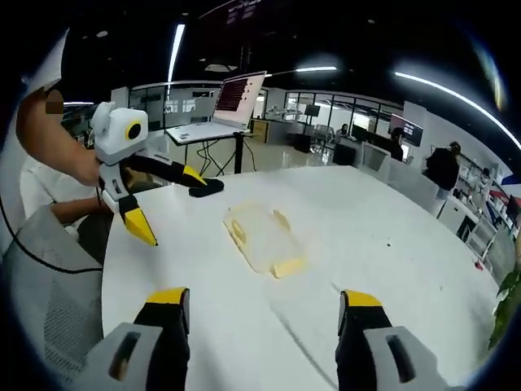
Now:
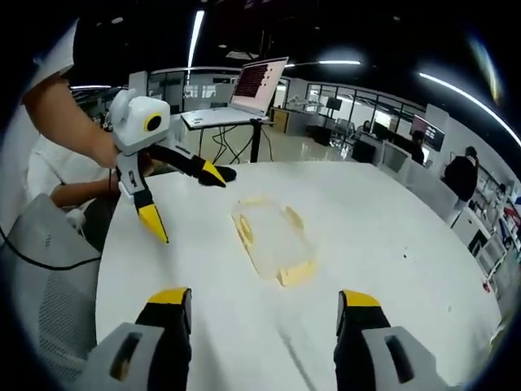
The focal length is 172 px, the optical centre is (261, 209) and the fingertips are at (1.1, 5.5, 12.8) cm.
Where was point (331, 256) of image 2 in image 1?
[319, 250]
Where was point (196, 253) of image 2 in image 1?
[193, 257]
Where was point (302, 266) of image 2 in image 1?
[293, 260]
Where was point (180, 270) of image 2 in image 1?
[178, 273]
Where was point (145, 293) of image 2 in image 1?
[144, 296]
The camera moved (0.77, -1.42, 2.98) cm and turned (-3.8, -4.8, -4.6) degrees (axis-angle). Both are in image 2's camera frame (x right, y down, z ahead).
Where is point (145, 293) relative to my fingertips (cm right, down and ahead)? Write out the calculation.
Match in image 1: (144, 296)
Lens distortion: significant, but it mostly cancels in the depth
With the camera's turn undone = (144, 296) rotated by (3.8, 4.8, 4.6) degrees = (161, 270)
Disparity in y = 270 - 293 = -23 px
Pixels from centre = 270 - 209 = 61 px
Depth = (focal length * move down - pixels from centre * move ahead) / disparity = (172 * (-1.42) - 61 * 2.98) / (-23) = (-244.24 - 181.78) / (-23) = -426.02 / (-23) = 18.5 cm
Right of the camera: about -16.9 cm
Down from the camera: about 12.2 cm
Offset = (right, down, depth) - fingertips = (-16.9, 12.2, 18.5) - (1.1, 5.5, 12.8) = (-18.0, 6.7, 5.7) cm
If I closed now, would that point be between the fingertips? no
